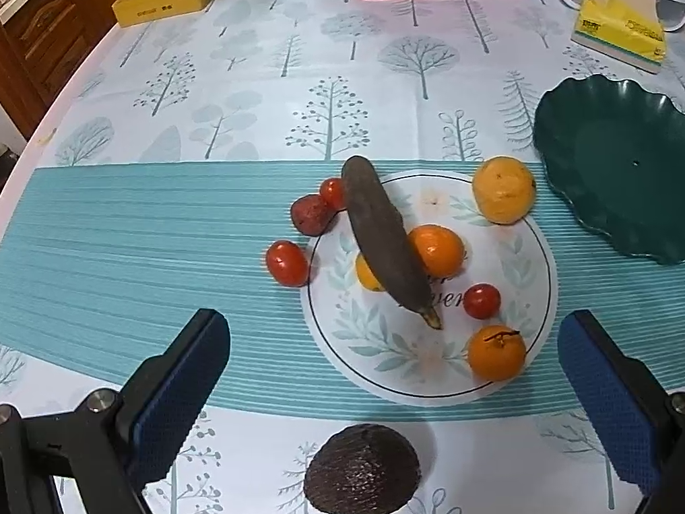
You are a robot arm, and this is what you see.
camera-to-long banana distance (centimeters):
26.6
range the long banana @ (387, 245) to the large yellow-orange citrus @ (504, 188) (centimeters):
10.5
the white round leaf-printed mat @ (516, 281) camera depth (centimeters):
30.9
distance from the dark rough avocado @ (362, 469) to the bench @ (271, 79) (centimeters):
41.3
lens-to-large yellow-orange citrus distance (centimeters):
30.8
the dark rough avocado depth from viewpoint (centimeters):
18.9
